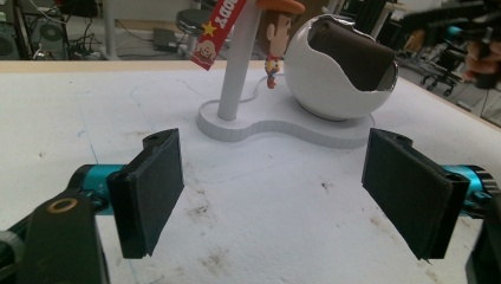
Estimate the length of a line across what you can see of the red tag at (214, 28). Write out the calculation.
True span ≈ 1.8 cm
Opposite edges: (204, 23), (226, 35)
Apparent span = √((226 - 204)² + (35 - 23)²) = 25 px
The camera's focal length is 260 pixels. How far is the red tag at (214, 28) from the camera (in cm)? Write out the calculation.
Depth = focal length · true span / apparent span = 260 · 1.8 / 25 = 18.7 cm
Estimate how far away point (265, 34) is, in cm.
20.3
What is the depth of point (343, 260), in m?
0.183
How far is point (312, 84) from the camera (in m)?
0.282
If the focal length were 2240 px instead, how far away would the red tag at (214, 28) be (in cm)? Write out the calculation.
Depth = focal length · true span / apparent span = 2240 · 1.8 / 25 = 161.3 cm
